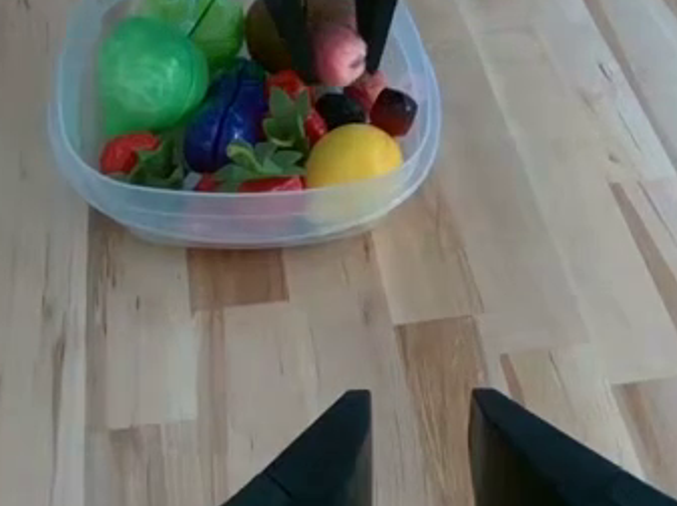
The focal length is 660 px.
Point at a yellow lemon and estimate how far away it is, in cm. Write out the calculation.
Pixel: (358, 151)
Opposite edges: (308, 160), (398, 145)
Size in pixels = √((398 − 308)² + (160 − 145)²) = 91 px
True size ≈ 4.0 cm
Distance from the camera = focal length × true size ÷ size in pixels = 660 × 4.0 ÷ 91 = 29.0 cm
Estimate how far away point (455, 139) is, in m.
0.358
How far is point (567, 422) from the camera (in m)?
0.280
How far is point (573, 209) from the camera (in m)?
0.341
